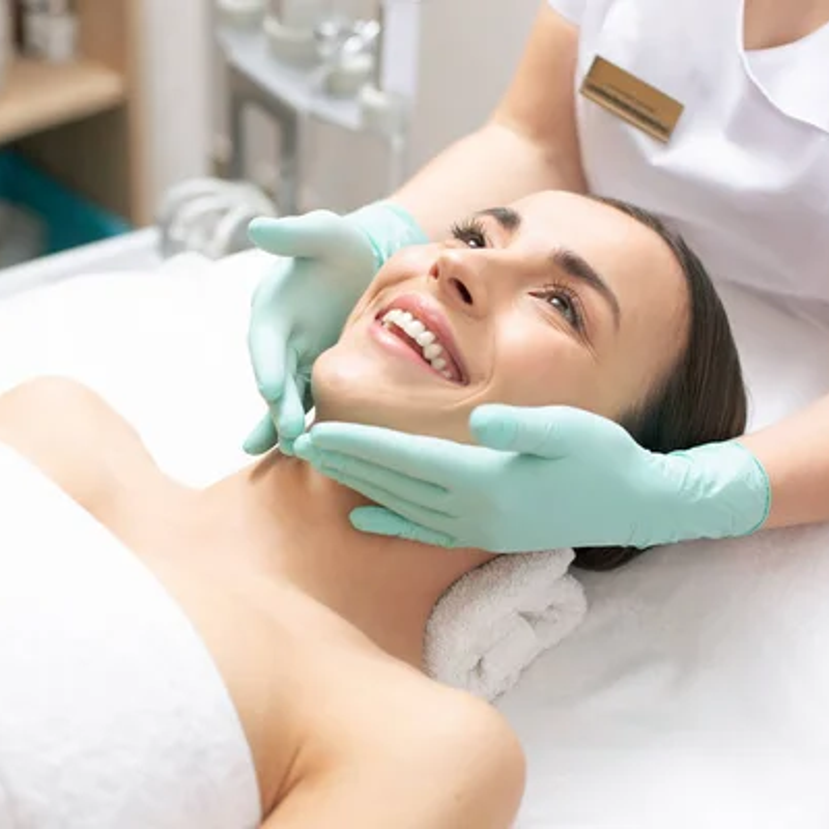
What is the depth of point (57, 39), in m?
2.273
